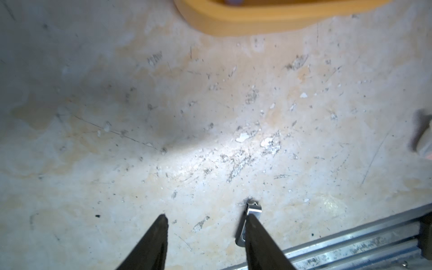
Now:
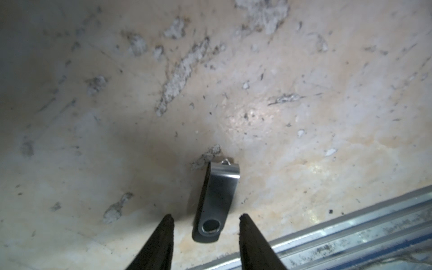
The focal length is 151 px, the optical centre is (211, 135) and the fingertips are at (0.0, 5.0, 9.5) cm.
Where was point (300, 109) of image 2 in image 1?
[288, 180]
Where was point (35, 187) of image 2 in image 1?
[170, 211]
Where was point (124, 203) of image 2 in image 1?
[204, 221]
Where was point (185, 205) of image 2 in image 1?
[233, 224]
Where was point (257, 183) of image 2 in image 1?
[269, 215]
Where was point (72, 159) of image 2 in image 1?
[189, 199]
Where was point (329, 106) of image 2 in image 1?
[302, 179]
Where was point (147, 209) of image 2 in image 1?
[214, 226]
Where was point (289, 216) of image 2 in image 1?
[288, 236]
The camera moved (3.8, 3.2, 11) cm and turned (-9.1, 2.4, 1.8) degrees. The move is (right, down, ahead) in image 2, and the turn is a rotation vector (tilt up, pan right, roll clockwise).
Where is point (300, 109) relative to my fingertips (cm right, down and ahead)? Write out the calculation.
Same point in image 1: (288, 180)
Lens distortion: small, but non-square pixels can throw off triangulation
Depth by eye ≈ 8.2 cm
Right of the camera = (x - centre x) × depth / focal length = (300 - 211) × 8.2 / 151 = 4.8 cm
Down from the camera = (y - centre y) × depth / focal length = (109 - 135) × 8.2 / 151 = -1.4 cm
From the fingertips = (right, down, depth) - fingertips = (4.8, -1.4, 8.2) - (0.0, 5.0, 9.5) = (4.8, -6.4, -1.3) cm
Between the fingers? no
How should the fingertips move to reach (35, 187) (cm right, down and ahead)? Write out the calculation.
Same point in image 1: (170, 211)
Lens distortion: small
With the camera's turn undone = (170, 211) rotated by (9.1, -2.4, -1.8) degrees = (168, 185)
Disparity in x = 168 - 35 = 133 px
Pixels from centre = 168 - 211 = -43 px
Depth = (focal length × move right - pixels from centre × move ahead) / disparity = (151 × 3.8 - (-43) × 11) / 133 = (573.8 - (-473)) / 133 = 1046.8 / 133 = 7.9 cm
Right of the camera = (x - centre x) × depth / focal length = (35 - 211) × 7.9 / 151 = -9.2 cm
Down from the camera = (y - centre y) × depth / focal length = (187 - 135) × 7.9 / 151 = 2.7 cm
From the fingertips = (right, down, depth) - fingertips = (-9.2, 2.7, 7.9) - (0.0, 5.0, 9.5) = (-9.2, -2.3, -1.6) cm
Between the fingers? no
